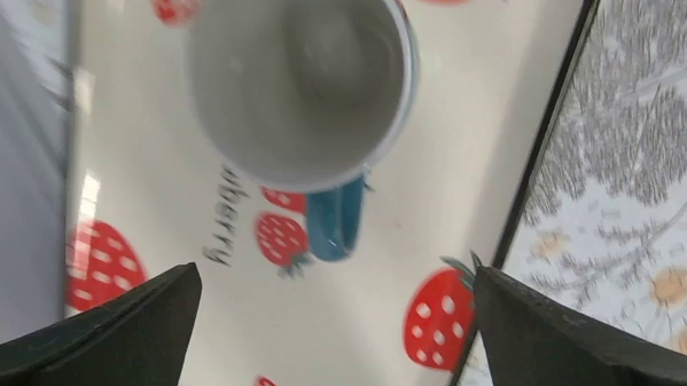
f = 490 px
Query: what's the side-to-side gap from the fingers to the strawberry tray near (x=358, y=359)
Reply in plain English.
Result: Something like 1.3 centimeters to the right.
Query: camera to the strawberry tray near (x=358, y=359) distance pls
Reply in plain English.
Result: Estimated at 31.3 centimeters.
